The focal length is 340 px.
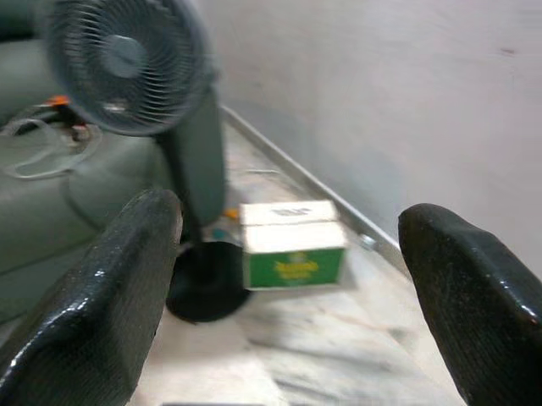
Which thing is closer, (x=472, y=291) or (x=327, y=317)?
(x=472, y=291)

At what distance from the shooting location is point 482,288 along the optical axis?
0.211 ft

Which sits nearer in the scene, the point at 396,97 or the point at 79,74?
the point at 79,74

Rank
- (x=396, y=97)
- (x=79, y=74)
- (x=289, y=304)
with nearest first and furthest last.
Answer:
(x=79, y=74), (x=396, y=97), (x=289, y=304)

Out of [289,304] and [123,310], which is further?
[289,304]

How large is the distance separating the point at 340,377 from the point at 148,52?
2.586ft

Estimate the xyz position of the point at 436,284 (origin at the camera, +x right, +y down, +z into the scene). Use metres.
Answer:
(0.039, 0.020, 0.080)

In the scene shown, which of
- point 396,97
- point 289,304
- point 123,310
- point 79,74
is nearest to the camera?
point 123,310

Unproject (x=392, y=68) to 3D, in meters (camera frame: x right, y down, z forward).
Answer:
(0.282, -0.312, 0.794)

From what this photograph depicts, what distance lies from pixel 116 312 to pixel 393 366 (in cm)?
90.2

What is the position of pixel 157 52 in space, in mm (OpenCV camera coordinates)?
(-177, -231, 523)

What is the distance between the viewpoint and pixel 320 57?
964 millimetres

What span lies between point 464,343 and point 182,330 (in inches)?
37.11

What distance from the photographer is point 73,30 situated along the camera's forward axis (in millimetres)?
502

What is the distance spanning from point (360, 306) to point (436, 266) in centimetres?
91.4

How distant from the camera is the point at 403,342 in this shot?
85.2 centimetres

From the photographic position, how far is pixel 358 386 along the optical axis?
31.12 inches

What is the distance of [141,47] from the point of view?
514 millimetres

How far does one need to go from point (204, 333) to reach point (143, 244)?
909 mm

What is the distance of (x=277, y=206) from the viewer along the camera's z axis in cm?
99.2

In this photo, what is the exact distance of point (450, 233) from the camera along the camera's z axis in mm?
77

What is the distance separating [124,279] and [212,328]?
915 millimetres

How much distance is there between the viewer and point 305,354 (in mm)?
845
